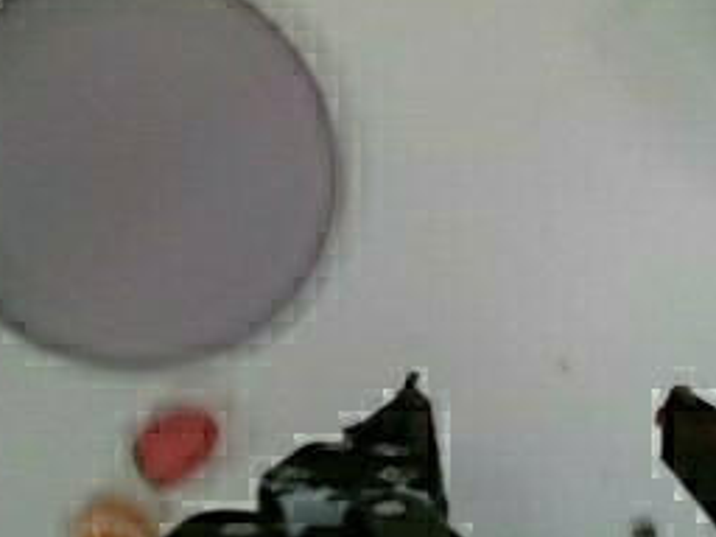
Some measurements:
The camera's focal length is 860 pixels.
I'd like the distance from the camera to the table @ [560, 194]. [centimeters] 52.8 centimeters
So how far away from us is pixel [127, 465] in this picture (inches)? 21.1 inches
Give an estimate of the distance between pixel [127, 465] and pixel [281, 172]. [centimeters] 20.4 centimeters
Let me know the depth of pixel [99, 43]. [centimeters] 50.6 centimeters
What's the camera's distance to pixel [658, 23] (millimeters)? 528 millimeters
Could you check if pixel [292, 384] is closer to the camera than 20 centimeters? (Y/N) N
